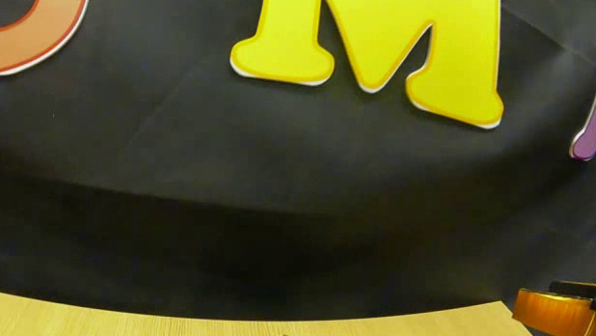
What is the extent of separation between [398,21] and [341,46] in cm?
7.7

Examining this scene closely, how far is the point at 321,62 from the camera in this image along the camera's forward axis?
0.256 m

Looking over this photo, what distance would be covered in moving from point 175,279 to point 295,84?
0.256m

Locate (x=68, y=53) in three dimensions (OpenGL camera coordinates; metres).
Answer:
(-0.176, 0.123, -0.190)

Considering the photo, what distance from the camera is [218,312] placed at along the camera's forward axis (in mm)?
319

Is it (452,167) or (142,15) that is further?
(452,167)

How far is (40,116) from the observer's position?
0.199m

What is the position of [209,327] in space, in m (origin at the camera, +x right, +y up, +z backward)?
(-0.090, -0.205, -0.292)

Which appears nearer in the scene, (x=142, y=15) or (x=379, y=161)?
(x=142, y=15)

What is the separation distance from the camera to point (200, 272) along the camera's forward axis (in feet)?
0.967

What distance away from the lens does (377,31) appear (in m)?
0.262

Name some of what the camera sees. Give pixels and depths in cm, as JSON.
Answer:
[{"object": "black cloth wall", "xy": [175, 187], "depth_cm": 25.8}]

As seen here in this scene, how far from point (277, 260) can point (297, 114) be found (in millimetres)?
171

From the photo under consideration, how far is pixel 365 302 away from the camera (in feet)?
1.208

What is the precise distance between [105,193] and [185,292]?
0.157 m

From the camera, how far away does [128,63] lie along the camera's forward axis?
8.26 inches

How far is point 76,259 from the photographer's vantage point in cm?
25.2

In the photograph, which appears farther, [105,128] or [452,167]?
[452,167]
